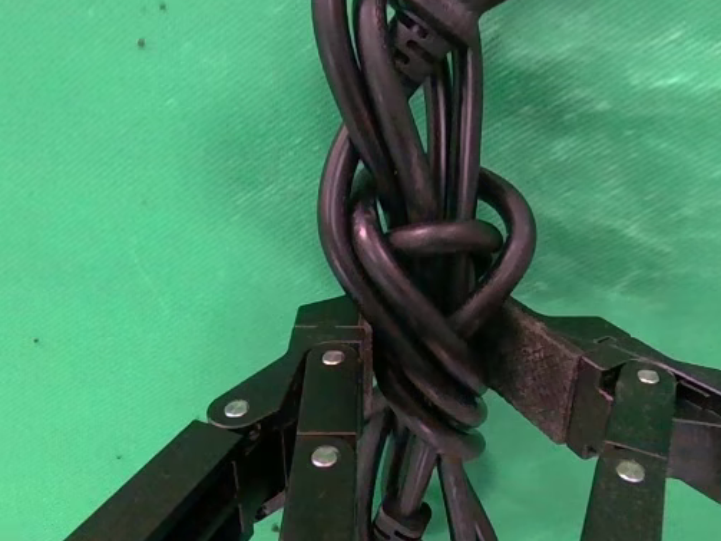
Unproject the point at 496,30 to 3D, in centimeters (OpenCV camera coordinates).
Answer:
(3.4, -6.0, 15.5)

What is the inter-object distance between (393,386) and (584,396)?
42mm

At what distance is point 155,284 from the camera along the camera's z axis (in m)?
0.19

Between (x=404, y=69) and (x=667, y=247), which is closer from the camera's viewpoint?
(x=404, y=69)

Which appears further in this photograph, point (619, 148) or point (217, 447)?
point (619, 148)

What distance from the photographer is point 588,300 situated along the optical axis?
0.17 m

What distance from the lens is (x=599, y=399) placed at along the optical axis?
0.12 meters

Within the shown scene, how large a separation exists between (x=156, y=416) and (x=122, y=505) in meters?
0.12

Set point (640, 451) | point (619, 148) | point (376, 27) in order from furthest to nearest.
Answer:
point (619, 148) → point (376, 27) → point (640, 451)

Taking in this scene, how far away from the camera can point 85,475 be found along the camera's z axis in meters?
0.21

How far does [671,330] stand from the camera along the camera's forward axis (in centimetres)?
17.4

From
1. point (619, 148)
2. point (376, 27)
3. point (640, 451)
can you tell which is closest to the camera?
point (640, 451)

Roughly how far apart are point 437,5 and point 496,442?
0.420 feet

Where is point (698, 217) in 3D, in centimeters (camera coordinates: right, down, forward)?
(9.0, -1.4, 16.4)

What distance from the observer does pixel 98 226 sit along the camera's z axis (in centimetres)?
18.6

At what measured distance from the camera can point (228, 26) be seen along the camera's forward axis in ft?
0.54

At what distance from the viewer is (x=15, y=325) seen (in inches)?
7.85

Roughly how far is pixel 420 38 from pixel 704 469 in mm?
101

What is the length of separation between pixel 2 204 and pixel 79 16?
6.1 cm

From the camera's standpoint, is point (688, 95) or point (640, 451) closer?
point (640, 451)

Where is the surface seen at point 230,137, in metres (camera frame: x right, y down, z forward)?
(-0.036, -0.037, 0.173)

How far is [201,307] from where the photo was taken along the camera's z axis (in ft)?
0.62
